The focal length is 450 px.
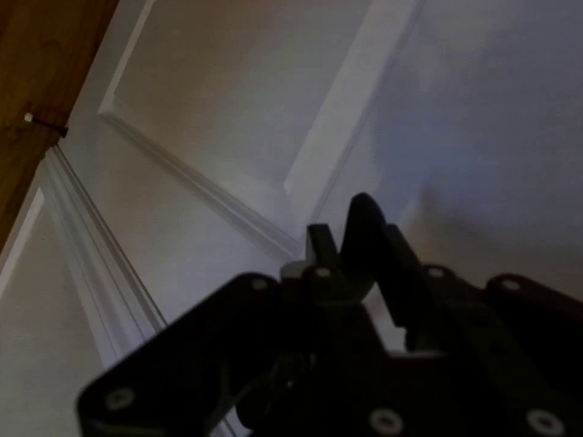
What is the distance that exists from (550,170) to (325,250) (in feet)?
0.37

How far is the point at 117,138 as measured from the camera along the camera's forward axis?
25.48 inches

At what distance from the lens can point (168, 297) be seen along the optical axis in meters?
0.39

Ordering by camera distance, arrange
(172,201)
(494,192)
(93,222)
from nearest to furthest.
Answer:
(494,192) → (172,201) → (93,222)

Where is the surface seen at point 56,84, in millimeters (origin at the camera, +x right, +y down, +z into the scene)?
(-489, -280, 913)

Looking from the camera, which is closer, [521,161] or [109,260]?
[521,161]

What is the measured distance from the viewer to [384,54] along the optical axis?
28.8 centimetres

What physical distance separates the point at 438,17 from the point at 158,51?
1.566 ft

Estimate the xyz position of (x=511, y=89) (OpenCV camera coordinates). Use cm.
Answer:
(10.5, -6.1, 21.6)

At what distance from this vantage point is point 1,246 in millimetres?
954

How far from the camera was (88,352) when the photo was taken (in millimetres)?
473

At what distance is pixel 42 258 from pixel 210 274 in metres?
0.51

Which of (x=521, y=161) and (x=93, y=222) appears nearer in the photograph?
(x=521, y=161)

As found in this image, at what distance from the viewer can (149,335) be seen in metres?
0.38

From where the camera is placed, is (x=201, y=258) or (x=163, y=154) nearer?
(x=201, y=258)

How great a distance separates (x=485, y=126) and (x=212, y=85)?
12.51 inches

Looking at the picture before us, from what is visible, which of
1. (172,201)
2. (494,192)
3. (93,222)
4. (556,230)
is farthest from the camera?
(93,222)

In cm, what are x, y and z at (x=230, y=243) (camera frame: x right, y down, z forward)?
(-4.8, 2.0, 35.0)

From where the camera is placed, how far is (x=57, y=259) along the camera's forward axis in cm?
66.5

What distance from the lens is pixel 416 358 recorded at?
0.318ft

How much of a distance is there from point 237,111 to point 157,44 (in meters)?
0.32

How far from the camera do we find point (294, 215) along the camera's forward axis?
30.5 cm

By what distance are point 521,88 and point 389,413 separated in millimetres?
192
